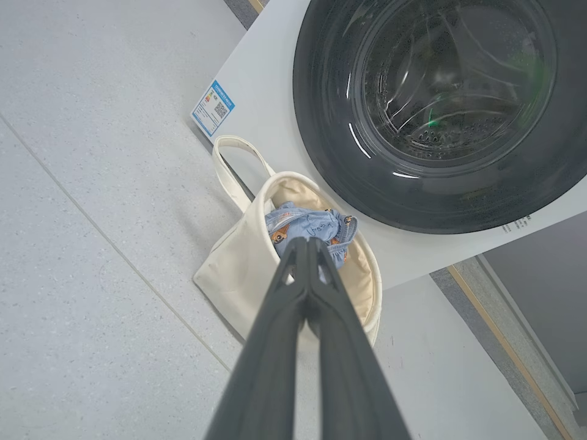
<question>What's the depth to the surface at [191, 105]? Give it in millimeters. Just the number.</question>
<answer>812</answer>
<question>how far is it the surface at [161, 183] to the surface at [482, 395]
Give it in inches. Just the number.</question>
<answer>55.5</answer>
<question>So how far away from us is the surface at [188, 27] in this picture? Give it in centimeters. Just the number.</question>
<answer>98.0</answer>
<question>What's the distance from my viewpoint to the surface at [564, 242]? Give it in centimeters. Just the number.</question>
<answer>130.0</answer>
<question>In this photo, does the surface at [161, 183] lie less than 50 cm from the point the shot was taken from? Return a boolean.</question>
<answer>false</answer>
